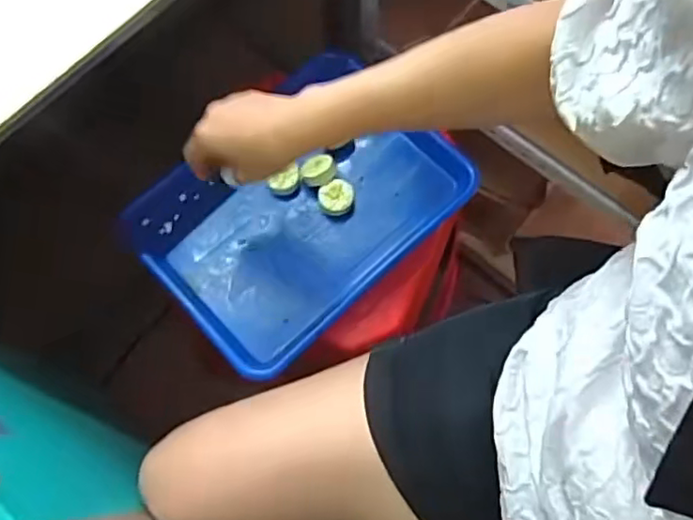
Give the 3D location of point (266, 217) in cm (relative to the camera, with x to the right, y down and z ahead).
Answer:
(-9.1, -4.8, 69.7)

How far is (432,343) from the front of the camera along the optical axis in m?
0.531

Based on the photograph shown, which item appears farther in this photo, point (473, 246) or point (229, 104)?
point (473, 246)

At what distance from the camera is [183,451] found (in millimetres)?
543

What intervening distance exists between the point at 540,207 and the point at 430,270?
35.3cm

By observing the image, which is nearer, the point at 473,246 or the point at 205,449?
the point at 205,449

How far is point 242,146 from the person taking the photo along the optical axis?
0.487 metres

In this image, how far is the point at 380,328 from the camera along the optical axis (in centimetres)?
64.9

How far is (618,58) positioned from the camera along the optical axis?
0.939 feet

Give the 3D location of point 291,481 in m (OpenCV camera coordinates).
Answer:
(-0.046, 0.186, 0.519)

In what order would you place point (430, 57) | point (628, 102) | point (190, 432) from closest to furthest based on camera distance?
1. point (628, 102)
2. point (430, 57)
3. point (190, 432)

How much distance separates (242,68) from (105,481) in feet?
2.777

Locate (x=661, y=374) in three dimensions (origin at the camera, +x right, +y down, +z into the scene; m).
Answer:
(0.125, 0.046, 0.244)

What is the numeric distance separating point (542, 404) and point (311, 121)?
0.259 m

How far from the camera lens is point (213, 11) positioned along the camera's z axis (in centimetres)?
110.7

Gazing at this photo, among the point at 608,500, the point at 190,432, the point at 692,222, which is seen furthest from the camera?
the point at 190,432

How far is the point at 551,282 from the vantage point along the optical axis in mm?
622

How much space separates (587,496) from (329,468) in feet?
0.781

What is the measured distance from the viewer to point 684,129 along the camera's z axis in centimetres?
23.3

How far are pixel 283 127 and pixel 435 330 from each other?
0.219 m

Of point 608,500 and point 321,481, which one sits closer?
point 608,500

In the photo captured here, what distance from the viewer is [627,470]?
307mm

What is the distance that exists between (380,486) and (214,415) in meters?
0.164
